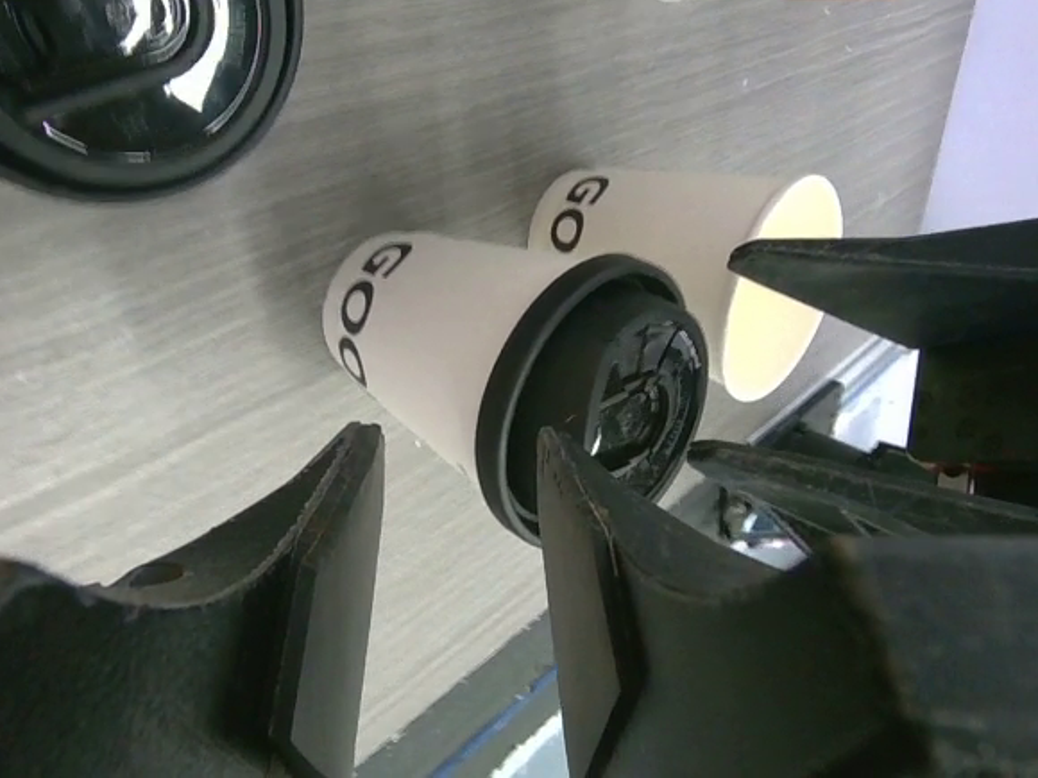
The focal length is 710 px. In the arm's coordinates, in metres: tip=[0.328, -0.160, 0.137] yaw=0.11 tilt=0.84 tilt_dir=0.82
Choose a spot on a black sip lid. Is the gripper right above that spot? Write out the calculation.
Black sip lid: at (602, 365)
Spot straight below the gripper: (224, 306)
Error right in the picture ≈ 0.048 m
Error up in the picture ≈ 0.004 m
Picture right, in the arm's axes = (cos(yaw), sin(yaw)) = (cos(0.11), sin(0.11)) = (0.994, 0.110)
Picture up, in the arm's axes = (-sin(yaw), cos(yaw)) = (-0.110, 0.994)
Move = error right · picture right + error up · picture up = 0.048 · (0.994, 0.110) + 0.004 · (-0.110, 0.994) = (0.047, 0.009) m
Goal = tip + move = (0.328, -0.160) + (0.047, 0.009) = (0.375, -0.151) m
Distance to move = √(0.047² + 0.009²) = 0.048 m
Lined up (within 0.02 m)? 0.048 ≥ 0.02, so no
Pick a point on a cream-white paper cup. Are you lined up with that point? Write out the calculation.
Cream-white paper cup: at (680, 222)
Spot straight below the gripper: (224, 306)
Error right in the picture ≈ 0.141 m
Error up in the picture ≈ 0.023 m
Picture right, in the arm's axes = (cos(yaw), sin(yaw)) = (cos(0.11), sin(0.11)) = (0.994, 0.110)
Picture up, in the arm's axes = (-sin(yaw), cos(yaw)) = (-0.110, 0.994)
Move = error right · picture right + error up · picture up = 0.141 · (0.994, 0.110) + 0.023 · (-0.110, 0.994) = (0.138, 0.038) m
Goal = tip + move = (0.328, -0.160) + (0.138, 0.038) = (0.466, -0.122) m
Distance to move = √(0.138² + 0.038²) = 0.143 m
Lined up (within 0.02 m)? 0.143 ≥ 0.02, so no
